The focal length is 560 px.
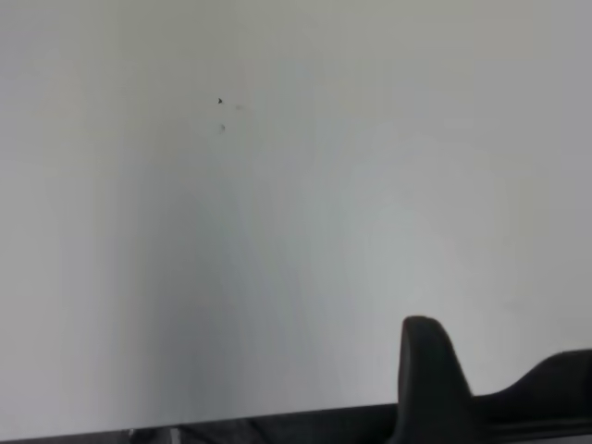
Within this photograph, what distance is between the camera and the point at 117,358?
16.65 inches

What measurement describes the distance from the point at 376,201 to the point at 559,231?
0.138 m

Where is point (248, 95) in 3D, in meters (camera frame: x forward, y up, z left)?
(0.443, 0.104, 0.042)

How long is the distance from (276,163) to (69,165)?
0.158 metres

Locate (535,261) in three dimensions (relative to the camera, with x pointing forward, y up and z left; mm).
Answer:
(429, -24, -175)

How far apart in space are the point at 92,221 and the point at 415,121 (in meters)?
0.260

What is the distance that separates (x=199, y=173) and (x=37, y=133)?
12.8 cm

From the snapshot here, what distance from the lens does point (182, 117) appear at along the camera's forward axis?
0.442 meters

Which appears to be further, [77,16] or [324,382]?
[77,16]

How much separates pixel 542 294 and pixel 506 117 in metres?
0.138

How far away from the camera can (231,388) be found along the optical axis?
16.54 inches

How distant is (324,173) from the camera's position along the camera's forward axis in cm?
43.7

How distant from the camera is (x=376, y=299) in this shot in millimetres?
426

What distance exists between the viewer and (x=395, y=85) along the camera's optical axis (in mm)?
444

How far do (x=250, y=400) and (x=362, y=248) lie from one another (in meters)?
0.140

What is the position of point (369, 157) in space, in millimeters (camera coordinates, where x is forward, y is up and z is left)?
(438, 55, -52)

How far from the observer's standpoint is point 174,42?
0.448m

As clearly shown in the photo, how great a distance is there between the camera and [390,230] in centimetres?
43.2

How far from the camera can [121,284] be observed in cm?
42.8

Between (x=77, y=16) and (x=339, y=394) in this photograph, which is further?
(x=77, y=16)
